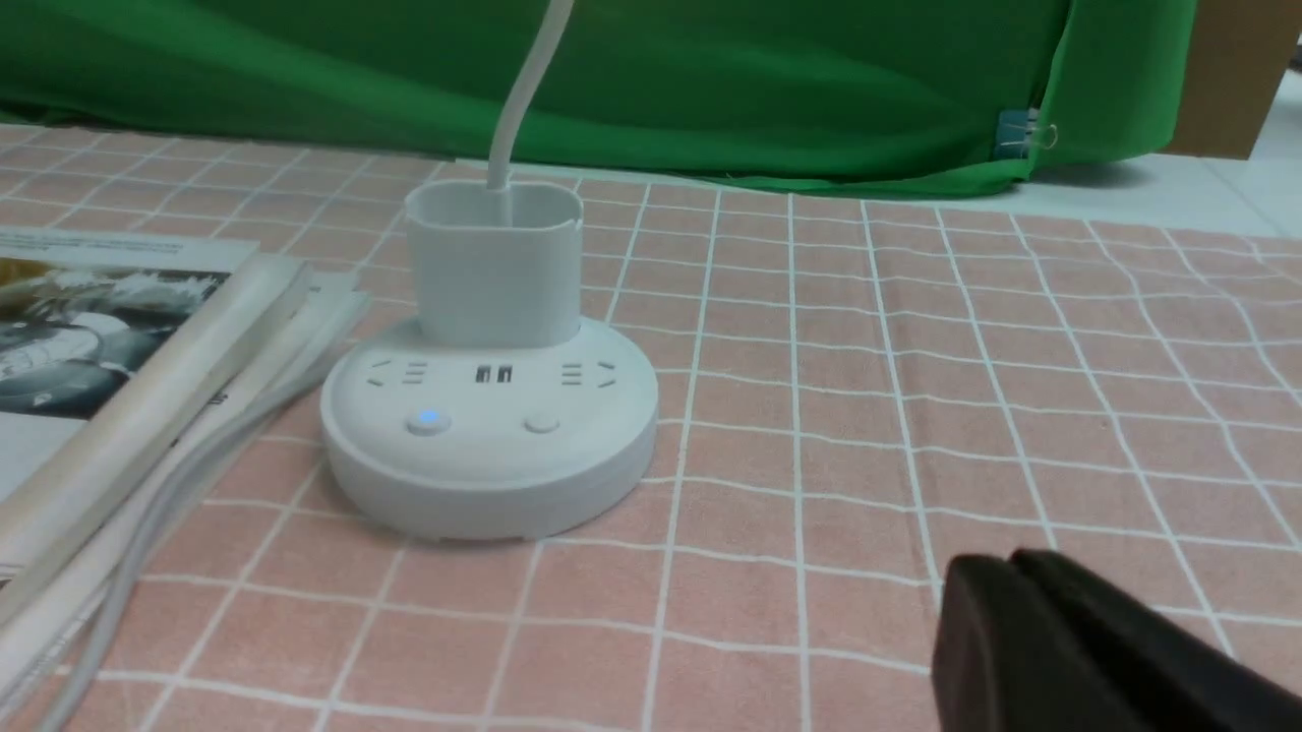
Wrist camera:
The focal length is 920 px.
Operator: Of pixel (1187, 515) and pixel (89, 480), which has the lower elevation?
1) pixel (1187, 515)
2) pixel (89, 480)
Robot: 1)
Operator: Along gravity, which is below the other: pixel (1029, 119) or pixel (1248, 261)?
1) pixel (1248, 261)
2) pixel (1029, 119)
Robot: 1)
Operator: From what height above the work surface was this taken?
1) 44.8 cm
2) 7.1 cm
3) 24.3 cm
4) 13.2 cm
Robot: 3)
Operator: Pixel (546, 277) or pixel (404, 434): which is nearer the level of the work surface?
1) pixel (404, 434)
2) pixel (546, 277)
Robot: 1)
